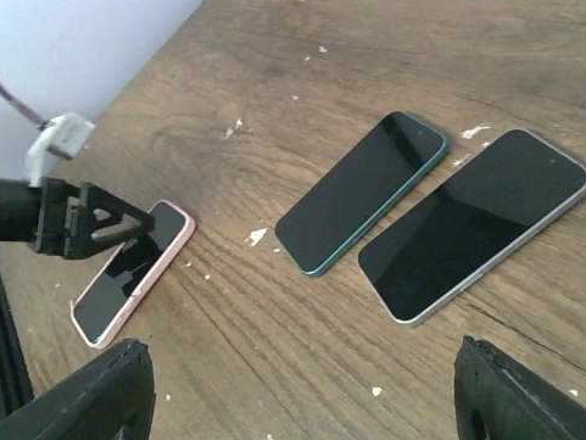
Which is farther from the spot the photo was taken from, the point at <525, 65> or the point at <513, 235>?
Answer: The point at <525, 65>.
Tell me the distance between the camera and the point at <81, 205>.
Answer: 16.0 inches.
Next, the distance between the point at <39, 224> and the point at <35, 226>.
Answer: 0.7 inches.
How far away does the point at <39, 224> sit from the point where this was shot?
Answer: 15.9 inches.
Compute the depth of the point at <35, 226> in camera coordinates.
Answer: 16.5 inches.
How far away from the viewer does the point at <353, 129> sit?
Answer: 16.7 inches.
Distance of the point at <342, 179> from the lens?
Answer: 15.2 inches.
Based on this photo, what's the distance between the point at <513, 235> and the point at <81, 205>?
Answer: 13.3 inches.
